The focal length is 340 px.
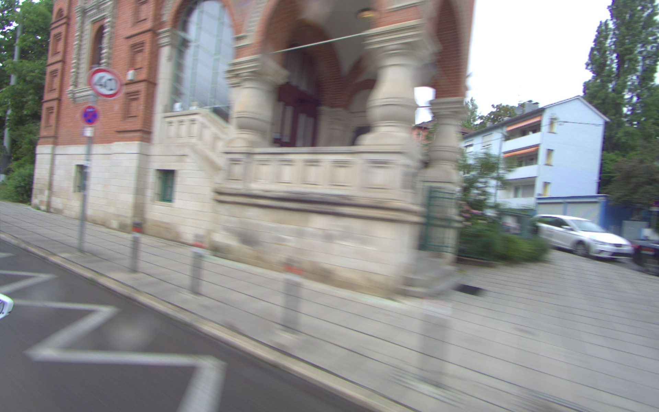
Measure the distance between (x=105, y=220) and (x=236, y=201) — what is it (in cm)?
617

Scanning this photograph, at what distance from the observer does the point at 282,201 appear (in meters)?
6.91

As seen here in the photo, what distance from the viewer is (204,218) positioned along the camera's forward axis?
8773mm

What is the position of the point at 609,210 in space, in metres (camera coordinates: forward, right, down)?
(23.52, 19.34, -0.33)

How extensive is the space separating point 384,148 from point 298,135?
4.70 meters

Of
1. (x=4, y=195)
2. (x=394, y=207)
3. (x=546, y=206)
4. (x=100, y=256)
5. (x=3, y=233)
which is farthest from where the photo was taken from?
(x=546, y=206)

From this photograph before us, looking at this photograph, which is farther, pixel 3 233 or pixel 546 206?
pixel 546 206

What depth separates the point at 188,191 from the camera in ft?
30.1

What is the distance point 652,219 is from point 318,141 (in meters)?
24.2

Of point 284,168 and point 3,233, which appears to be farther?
point 3,233

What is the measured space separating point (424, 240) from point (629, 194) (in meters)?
21.9

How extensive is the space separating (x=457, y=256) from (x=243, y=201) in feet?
22.1

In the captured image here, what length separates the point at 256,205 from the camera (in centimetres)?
724

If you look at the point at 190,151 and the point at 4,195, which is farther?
the point at 4,195

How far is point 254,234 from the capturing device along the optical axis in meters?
7.33

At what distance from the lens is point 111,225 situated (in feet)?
34.8

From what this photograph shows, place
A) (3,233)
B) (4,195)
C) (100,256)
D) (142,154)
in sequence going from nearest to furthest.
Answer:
(100,256) < (3,233) < (142,154) < (4,195)

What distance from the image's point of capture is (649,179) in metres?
20.2

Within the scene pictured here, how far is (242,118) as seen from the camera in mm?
7803

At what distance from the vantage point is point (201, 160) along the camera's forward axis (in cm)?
891

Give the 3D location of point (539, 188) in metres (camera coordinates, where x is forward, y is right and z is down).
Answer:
(29.36, 18.11, -2.21)

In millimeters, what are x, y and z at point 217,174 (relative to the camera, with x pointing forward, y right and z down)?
(8561, -2883, -997)

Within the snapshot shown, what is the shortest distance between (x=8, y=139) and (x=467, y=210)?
1009 inches
